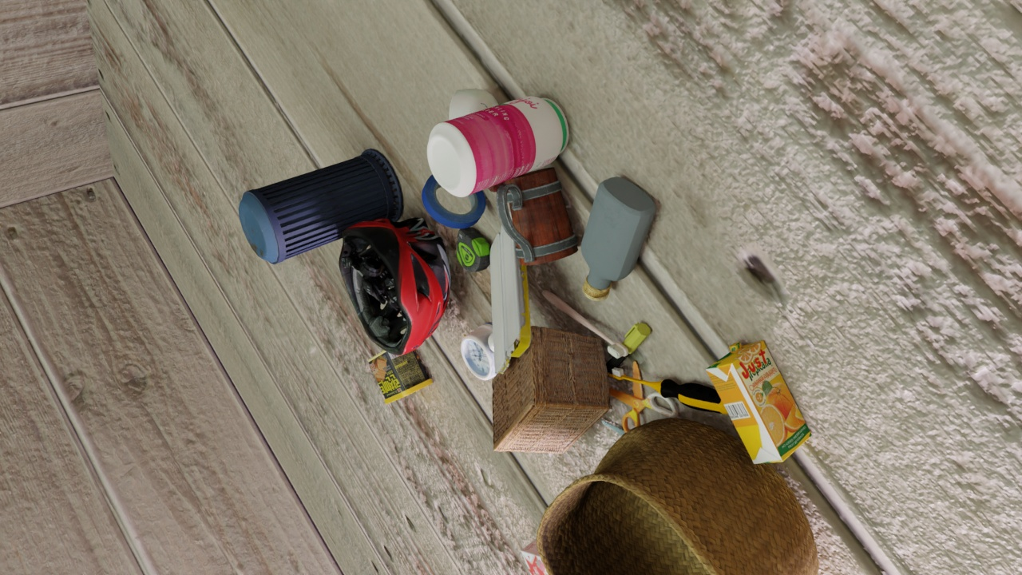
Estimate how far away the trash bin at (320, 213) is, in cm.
126.7
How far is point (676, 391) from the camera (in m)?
0.900
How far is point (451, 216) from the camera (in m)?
1.068
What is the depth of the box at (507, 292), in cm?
103.0
